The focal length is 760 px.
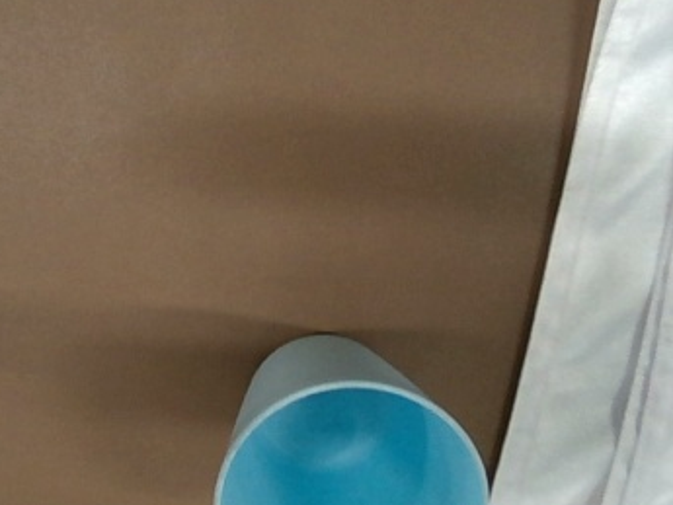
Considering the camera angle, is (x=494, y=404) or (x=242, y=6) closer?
(x=242, y=6)

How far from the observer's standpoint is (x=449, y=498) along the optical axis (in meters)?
0.241

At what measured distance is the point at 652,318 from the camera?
0.986 ft

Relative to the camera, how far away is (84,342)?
0.909ft

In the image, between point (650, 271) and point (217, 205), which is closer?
point (217, 205)

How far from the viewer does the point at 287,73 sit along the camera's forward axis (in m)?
0.270

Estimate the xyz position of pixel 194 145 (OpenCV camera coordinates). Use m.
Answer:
(-0.052, -0.039, 0.270)

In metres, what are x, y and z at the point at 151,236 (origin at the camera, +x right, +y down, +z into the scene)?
(-0.069, -0.006, 0.274)

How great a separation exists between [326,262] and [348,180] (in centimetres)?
3.1

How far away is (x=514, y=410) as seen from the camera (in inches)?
11.84

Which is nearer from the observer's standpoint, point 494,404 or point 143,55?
point 143,55

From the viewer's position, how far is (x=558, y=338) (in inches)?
11.72

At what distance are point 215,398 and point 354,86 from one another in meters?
0.128

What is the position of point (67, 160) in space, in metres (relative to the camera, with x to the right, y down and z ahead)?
(-0.098, -0.033, 0.265)

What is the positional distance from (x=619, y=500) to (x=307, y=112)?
0.195 metres

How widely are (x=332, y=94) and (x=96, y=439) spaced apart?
159 mm

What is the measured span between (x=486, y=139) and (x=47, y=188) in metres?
0.161

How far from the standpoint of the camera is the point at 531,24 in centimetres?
27.9

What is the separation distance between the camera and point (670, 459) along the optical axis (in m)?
0.312

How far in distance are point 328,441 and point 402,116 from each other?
0.127 metres

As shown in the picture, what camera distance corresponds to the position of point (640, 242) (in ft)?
0.968
